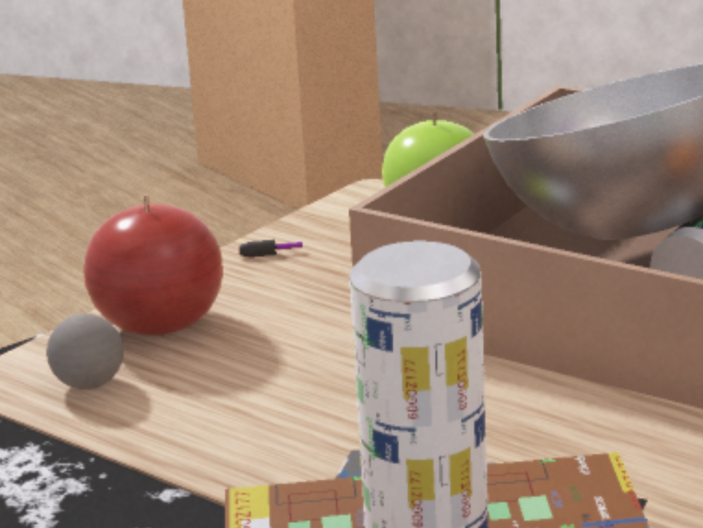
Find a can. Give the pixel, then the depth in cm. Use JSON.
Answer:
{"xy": [421, 405], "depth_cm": 69.9}

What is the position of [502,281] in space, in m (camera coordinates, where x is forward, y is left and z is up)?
(0.994, -0.086, -0.010)

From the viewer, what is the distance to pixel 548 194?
3.397 ft

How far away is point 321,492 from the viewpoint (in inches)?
31.63

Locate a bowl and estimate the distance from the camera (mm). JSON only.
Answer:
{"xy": [635, 154], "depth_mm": 996}

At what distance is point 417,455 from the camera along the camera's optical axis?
709 millimetres

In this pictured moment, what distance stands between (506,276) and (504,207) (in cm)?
20.5

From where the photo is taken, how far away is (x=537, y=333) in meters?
0.993

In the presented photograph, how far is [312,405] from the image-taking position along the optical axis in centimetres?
97.8

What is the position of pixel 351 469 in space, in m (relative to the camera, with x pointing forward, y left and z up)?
(0.846, 0.000, -0.099)

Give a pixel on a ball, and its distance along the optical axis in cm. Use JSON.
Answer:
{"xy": [85, 351], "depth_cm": 98.7}

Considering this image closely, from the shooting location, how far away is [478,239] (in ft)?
3.255

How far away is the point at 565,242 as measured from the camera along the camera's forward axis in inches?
45.51

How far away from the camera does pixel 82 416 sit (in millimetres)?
983
